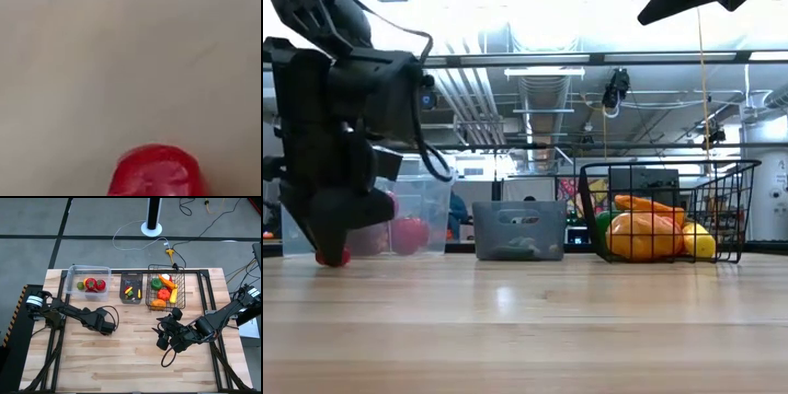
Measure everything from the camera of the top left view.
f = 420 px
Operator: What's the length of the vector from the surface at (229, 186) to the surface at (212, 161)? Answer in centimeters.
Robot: 0.8 centimeters or so.
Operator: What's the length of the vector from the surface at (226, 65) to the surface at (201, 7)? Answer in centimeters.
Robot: 1.7 centimeters or so.
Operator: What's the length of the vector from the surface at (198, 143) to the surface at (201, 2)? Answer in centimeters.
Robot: 3.7 centimeters or so.
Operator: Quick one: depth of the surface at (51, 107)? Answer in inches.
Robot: Its depth is about 5.0 inches.
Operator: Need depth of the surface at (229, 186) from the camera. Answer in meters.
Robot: The camera is 0.108 meters from the surface at (229, 186).
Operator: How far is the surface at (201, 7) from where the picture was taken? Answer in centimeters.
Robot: Close to 11.5 centimeters.
